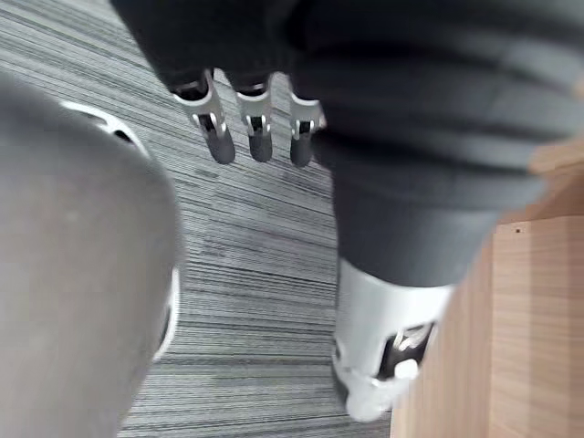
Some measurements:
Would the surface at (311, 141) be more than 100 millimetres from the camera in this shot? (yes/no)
No.
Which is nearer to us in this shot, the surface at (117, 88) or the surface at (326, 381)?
The surface at (117, 88).
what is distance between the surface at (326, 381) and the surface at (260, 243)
372 millimetres.
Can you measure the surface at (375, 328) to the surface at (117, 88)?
665 millimetres.
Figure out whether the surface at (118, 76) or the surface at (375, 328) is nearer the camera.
The surface at (375, 328).
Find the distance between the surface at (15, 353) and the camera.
63 millimetres.
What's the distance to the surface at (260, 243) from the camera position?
631 millimetres.
